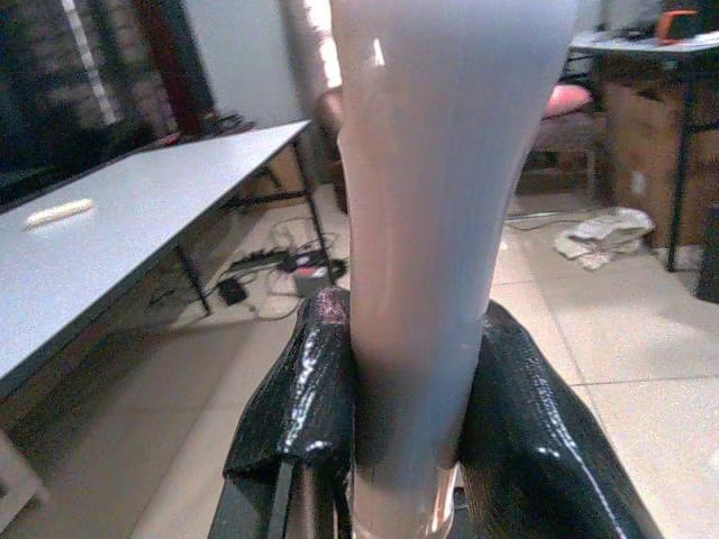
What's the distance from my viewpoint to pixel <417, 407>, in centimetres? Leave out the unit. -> 6.9
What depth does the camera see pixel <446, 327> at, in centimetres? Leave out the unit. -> 6.2
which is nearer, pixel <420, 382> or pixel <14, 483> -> pixel <420, 382>
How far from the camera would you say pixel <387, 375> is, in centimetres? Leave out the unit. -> 6.8
